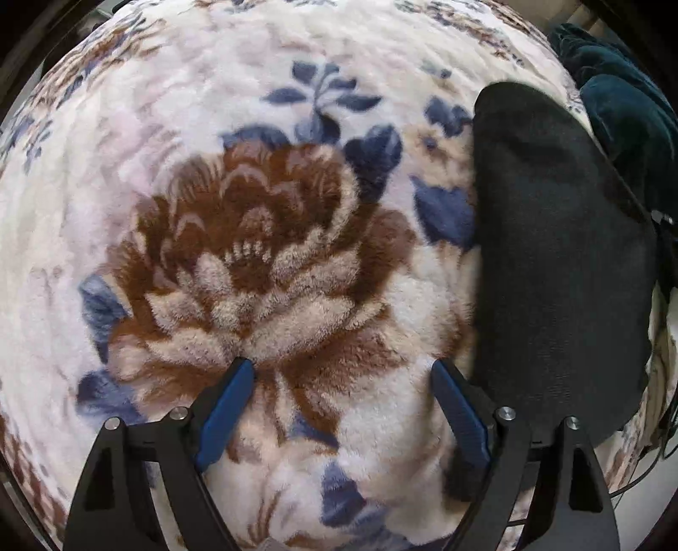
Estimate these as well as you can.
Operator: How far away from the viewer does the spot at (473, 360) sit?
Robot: The camera is 119 millimetres from the spot at (473, 360).
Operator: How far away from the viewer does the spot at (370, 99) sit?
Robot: The camera is 136 millimetres from the spot at (370, 99).
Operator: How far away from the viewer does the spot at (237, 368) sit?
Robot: The camera is 92 millimetres from the spot at (237, 368).
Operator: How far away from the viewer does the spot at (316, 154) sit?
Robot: The camera is 122 millimetres from the spot at (316, 154).
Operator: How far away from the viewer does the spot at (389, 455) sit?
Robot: The camera is 104 millimetres from the spot at (389, 455).
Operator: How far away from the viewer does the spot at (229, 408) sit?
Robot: The camera is 82 millimetres from the spot at (229, 408).
